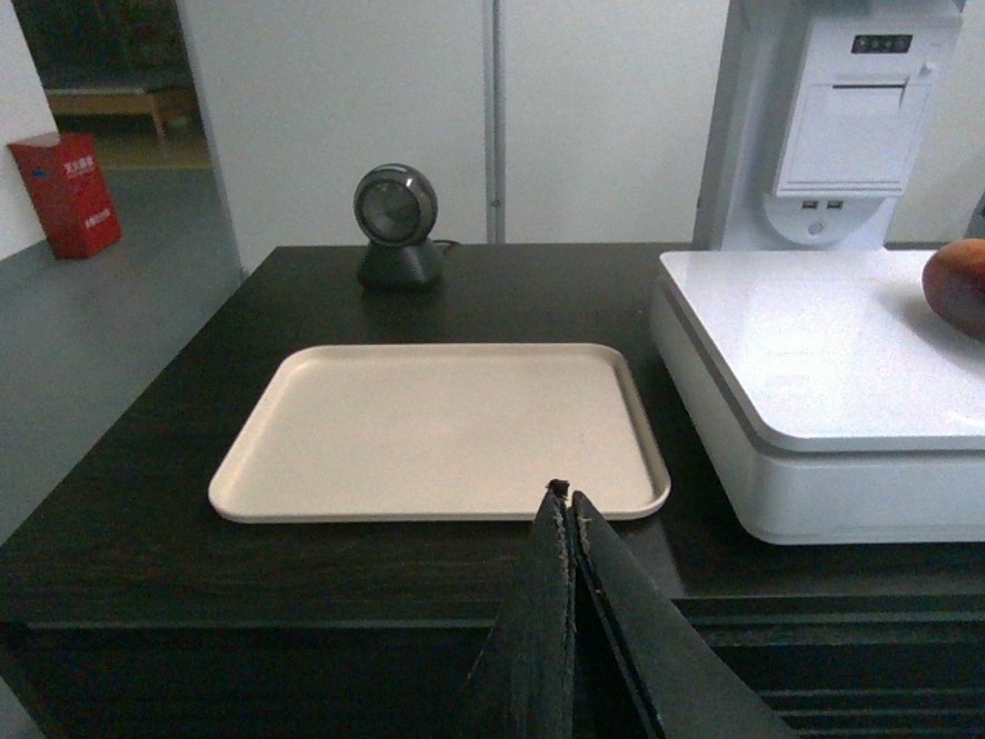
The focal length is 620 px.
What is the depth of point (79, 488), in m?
0.427
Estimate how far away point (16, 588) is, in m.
0.358
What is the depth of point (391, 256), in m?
0.696
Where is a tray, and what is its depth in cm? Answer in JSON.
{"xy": [408, 431], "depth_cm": 47.4}
